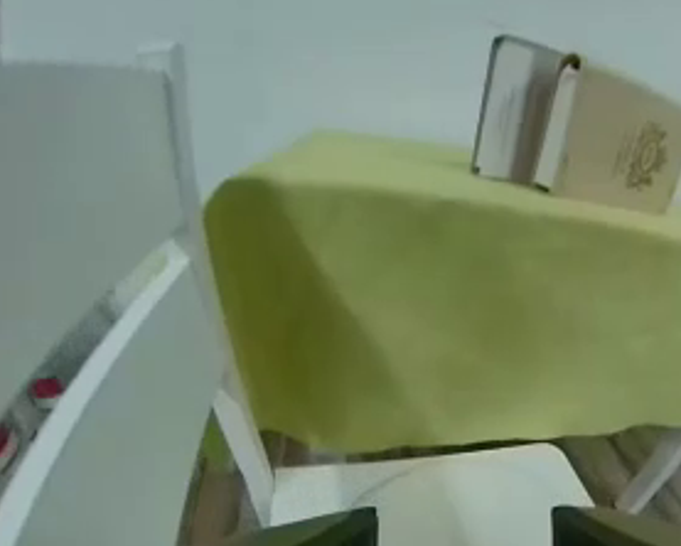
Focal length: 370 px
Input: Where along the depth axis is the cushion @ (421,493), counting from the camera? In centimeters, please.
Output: 39 centimeters
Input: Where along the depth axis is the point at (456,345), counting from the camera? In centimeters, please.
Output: 38 centimeters
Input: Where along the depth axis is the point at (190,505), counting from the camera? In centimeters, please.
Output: 88 centimeters
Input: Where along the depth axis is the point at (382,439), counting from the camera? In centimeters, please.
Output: 44 centimeters
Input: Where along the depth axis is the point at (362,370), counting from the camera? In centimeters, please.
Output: 39 centimeters
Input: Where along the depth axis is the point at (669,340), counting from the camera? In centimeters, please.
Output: 37 centimeters
